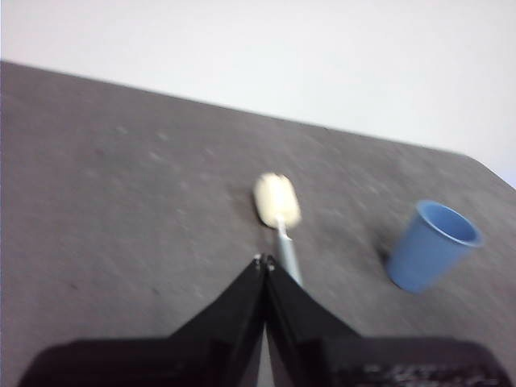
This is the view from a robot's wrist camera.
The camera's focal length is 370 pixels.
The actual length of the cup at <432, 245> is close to 12.1cm.
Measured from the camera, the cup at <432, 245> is 44.2cm away.
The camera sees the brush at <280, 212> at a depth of 48.3cm.
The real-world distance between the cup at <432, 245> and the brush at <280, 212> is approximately 18.9cm.
